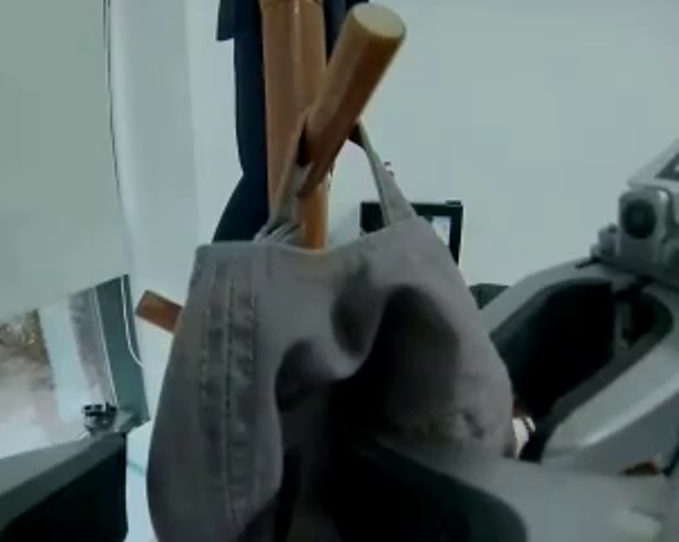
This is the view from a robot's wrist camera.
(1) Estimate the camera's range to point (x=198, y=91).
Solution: It's roughly 69.6 centimeters from the lens.
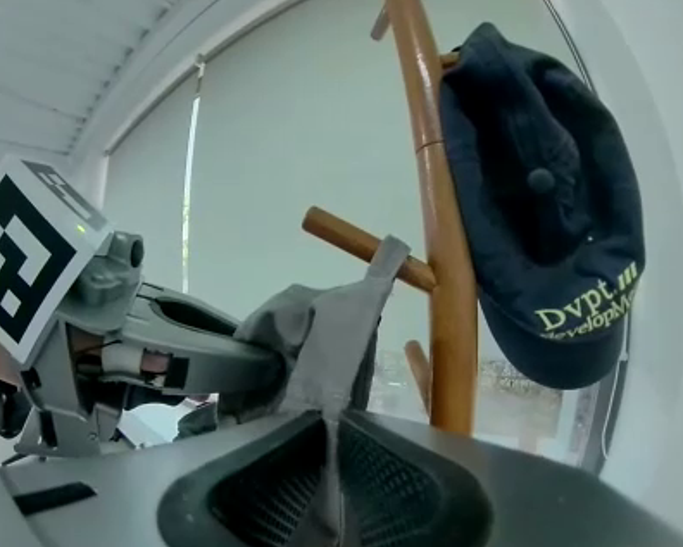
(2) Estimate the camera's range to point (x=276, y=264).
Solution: It's roughly 96.8 centimeters from the lens.
